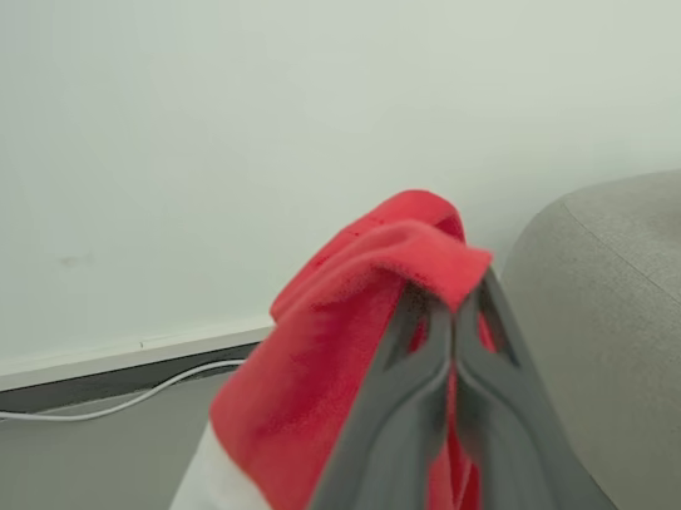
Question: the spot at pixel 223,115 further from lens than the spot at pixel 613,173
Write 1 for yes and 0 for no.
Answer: 0

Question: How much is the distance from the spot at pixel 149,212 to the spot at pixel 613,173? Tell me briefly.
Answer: Approximately 0.594m.

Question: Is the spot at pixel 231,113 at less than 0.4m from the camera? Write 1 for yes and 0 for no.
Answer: 0

